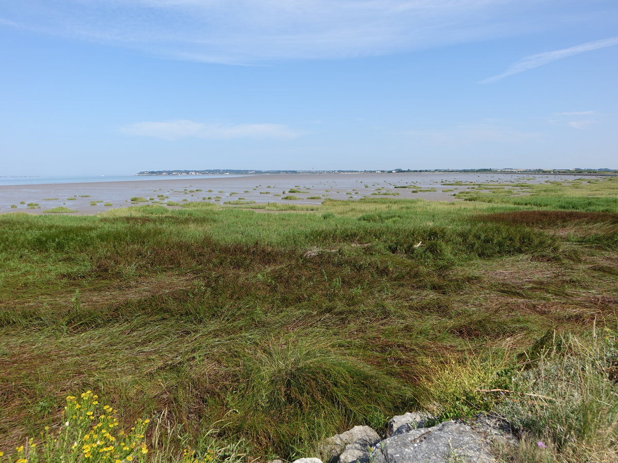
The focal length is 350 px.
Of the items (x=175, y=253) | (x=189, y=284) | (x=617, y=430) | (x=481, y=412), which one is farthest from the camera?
(x=175, y=253)

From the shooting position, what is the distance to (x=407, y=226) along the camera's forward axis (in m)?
14.8

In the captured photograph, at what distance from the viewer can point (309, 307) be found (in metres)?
6.96

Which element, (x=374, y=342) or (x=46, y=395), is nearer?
(x=46, y=395)

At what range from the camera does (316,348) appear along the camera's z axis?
5176 millimetres

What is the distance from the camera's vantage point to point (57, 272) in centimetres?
890

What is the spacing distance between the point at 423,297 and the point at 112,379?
5.79 metres

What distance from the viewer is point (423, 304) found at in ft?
23.1

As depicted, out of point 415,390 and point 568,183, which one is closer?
point 415,390

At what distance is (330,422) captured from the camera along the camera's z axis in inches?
155

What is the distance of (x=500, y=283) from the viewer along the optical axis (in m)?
8.25

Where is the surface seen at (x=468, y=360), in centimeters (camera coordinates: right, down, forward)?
(193, 156, 427)

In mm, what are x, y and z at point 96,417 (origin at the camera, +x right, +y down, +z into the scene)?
(-2249, 1966, 3727)

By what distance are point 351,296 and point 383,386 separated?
3.07 m

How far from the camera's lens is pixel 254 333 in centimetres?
590

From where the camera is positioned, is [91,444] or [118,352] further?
[118,352]

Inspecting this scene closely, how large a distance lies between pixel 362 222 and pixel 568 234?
8.18 m

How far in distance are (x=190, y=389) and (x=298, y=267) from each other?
5.34m

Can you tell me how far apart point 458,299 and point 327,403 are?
4.37 metres

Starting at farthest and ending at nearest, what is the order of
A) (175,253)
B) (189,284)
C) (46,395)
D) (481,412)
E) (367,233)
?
(367,233), (175,253), (189,284), (46,395), (481,412)

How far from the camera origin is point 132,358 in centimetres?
512

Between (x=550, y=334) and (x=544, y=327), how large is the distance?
4.18ft

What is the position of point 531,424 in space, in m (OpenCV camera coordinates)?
(1.83, 1.59, 2.90)
